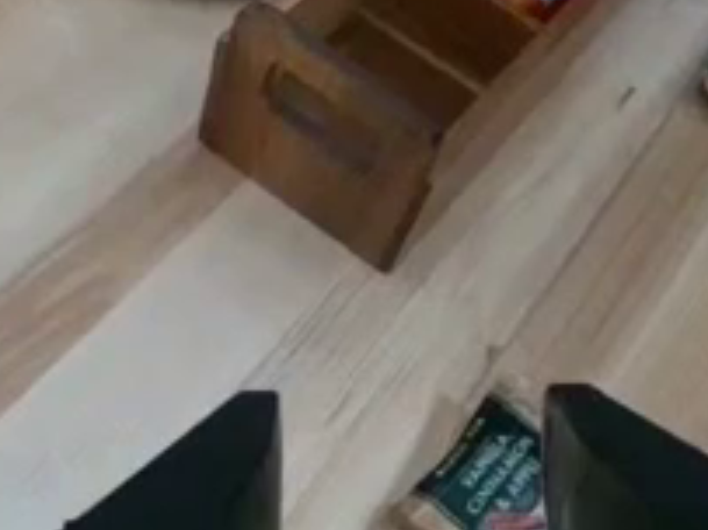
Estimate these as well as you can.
Which has the larger distance to the camera, the point at x=127, y=308 or the point at x=190, y=88?
=> point at x=190, y=88
Distance between the point at x=127, y=308 and the point at x=155, y=374 please
Report lengths in centimeters.
=> 2.3
how about the point at x=179, y=458, is it farther than 20 centimeters from the camera
Write 1 for yes and 0 for no.
=> 0
How far is the point at x=26, y=64 from where the picture was taken? Report lengths in centimeters.
=> 37.0
Next, the distance between the point at x=186, y=357 and the point at x=26, y=64. Report lengths in centimeters.
=> 11.9
The point at x=333, y=434 — depth? Report lengths in centimeters.
=> 32.5
Report the point-to-point distance between the point at x=190, y=88 and the point at x=179, y=458. Report lengths in centimeters.
=> 30.5
Range to the point at x=186, y=357? Report lengths in centimeters.
=> 32.7
